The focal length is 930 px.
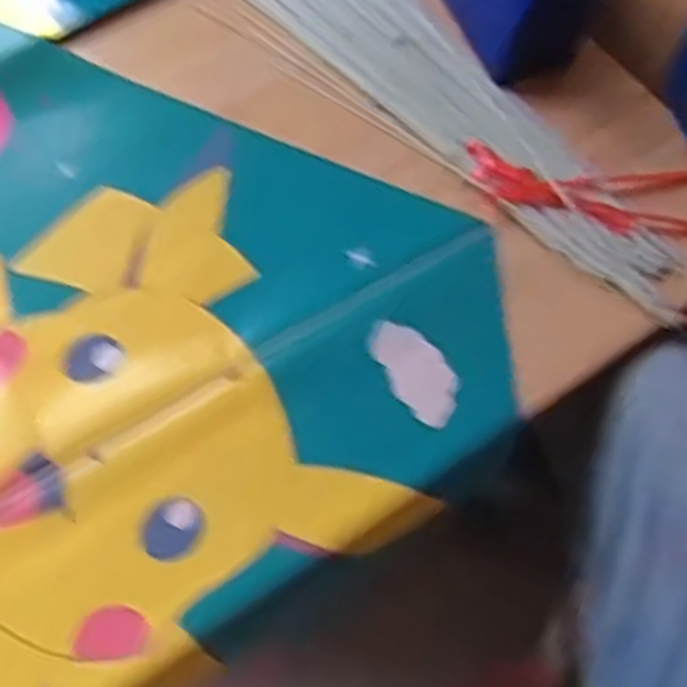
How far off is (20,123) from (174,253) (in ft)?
0.53

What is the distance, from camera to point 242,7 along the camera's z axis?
724 mm

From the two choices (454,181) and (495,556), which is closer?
(454,181)

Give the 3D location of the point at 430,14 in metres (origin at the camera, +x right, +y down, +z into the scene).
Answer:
(0.071, -0.266, 0.737)

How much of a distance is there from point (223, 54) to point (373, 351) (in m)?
0.28

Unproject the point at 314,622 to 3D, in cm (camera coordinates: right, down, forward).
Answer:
(-3.1, 26.3, 94.5)

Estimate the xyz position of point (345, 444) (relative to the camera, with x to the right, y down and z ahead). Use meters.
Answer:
(0.000, 0.059, 0.583)

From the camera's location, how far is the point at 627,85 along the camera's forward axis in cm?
71.3

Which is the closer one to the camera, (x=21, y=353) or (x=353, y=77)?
(x=21, y=353)

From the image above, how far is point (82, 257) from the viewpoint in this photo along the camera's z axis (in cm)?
62.0

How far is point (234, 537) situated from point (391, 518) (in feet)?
0.31

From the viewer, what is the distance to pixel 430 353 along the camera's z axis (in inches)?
24.26

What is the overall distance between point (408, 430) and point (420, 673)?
0.43 m

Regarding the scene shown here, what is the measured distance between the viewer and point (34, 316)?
601 mm

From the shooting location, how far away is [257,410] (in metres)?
0.58

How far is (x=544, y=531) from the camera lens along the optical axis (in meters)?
0.90

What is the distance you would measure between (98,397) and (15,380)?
0.185ft

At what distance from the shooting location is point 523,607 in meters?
0.92

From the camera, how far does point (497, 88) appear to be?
0.70 metres

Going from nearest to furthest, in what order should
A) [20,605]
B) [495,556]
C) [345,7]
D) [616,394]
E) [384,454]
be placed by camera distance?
[20,605] → [384,454] → [616,394] → [345,7] → [495,556]

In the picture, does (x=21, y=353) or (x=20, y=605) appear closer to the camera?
(x=20, y=605)

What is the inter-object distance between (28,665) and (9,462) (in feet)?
0.38

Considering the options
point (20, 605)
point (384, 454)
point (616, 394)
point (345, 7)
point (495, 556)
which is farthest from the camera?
point (495, 556)
